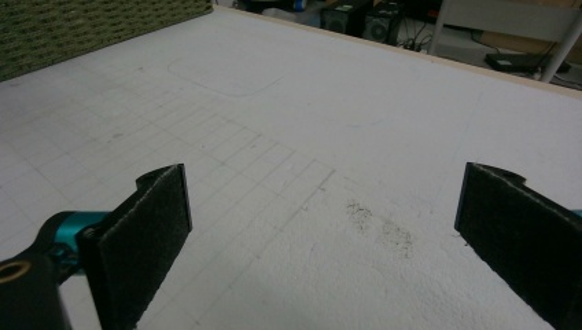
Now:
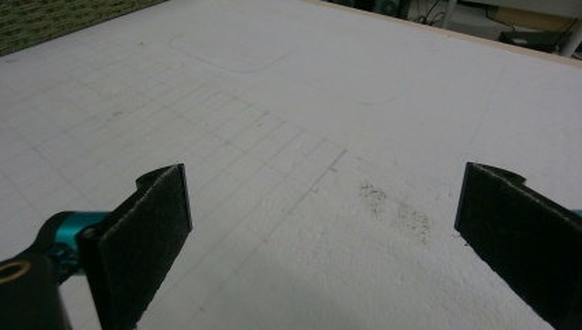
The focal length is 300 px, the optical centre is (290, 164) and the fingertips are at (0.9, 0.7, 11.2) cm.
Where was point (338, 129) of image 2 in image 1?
[327, 151]
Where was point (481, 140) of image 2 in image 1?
[460, 161]
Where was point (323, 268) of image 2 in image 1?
[312, 282]
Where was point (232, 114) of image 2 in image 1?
[227, 136]
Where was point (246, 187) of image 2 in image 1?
[240, 206]
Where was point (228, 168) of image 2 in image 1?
[223, 188]
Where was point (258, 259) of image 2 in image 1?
[251, 274]
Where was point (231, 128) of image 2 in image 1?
[226, 150]
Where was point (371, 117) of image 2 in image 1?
[358, 139]
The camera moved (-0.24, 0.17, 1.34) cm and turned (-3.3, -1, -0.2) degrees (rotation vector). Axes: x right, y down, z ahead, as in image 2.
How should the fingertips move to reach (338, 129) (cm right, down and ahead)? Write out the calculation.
In image 1: (327, 151)
Lens distortion: small
Without the rotation = (327, 151) rotated by (3.3, 1, 0.2) degrees = (333, 134)
Parallax in x = 333 - 338 = -5 px, too small to triangulate
Estimated depth ~ 24.2 cm
Right of the camera = (x - centre x) * depth / focal length = (338 - 290) * 24.2 / 300 = 3.9 cm
Down from the camera = (y - centre y) * depth / focal length = (129 - 164) * 24.2 / 300 = -2.8 cm
From the fingertips = (right, down, depth) - fingertips = (3.9, -2.8, 24.2) - (0.9, 0.7, 11.2) = (3.0, -3.5, 13.0) cm
Between the fingers? no
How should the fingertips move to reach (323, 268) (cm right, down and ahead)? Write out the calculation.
In image 1: (312, 282)
Lens distortion: small
Without the rotation = (312, 282) rotated by (3.3, 1, 0.2) degrees = (316, 263)
Parallax in x = 316 - 323 = -7 px, too small to triangulate
Estimated depth ~ 16.0 cm
Right of the camera = (x - centre x) * depth / focal length = (323 - 290) * 16.0 / 300 = 1.8 cm
Down from the camera = (y - centre y) * depth / focal length = (268 - 164) * 16.0 / 300 = 5.5 cm
From the fingertips = (right, down, depth) - fingertips = (1.8, 5.5, 16.0) - (0.9, 0.7, 11.2) = (0.9, 4.8, 4.8) cm
Between the fingers? no
